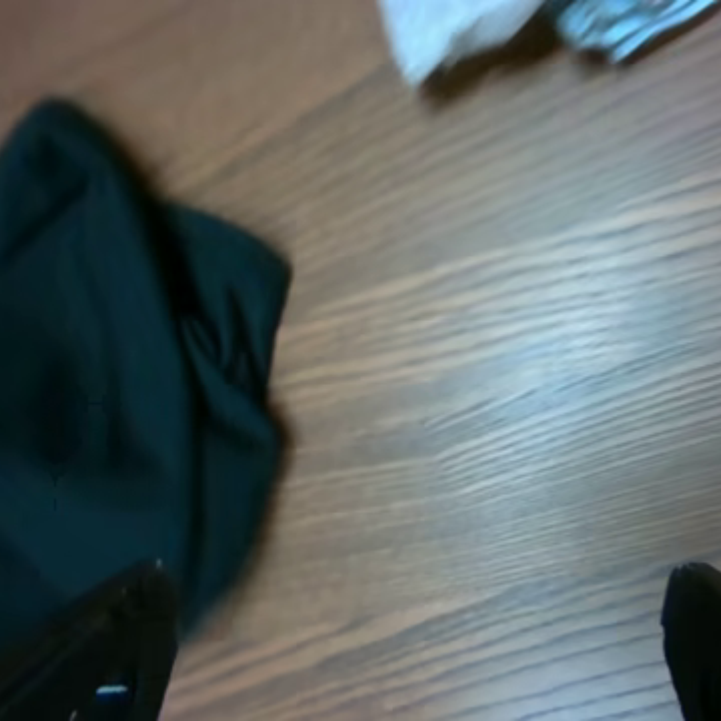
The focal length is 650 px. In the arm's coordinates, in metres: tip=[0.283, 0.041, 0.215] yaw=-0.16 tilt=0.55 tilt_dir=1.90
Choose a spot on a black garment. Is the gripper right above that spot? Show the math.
Black garment: pixel (35, 439)
Where the gripper would land: (552, 452)
Offset right in the picture ≈ -0.304 m
Offset up in the picture ≈ 0.000 m
Picture right, in the arm's axes = (cos(yaw), sin(yaw)) = (cos(-0.16), sin(-0.16)) = (0.987, -0.159)
Picture up, in the arm's axes = (-sin(yaw), cos(yaw)) = (0.159, 0.987)
Move = offset right × picture right + offset up × picture up = -0.304 × (0.987, -0.159) + 0.000 × (0.159, 0.987) = (-0.300, 0.048) m
New position = tip + move = (0.283, 0.041) + (-0.300, 0.048) = (-0.017, 0.089) m
Distance to move = √((-0.300)² + 0.048²) = 0.304 m
Lined up (within 0.02 m)? 0.304 ≥ 0.02, so no
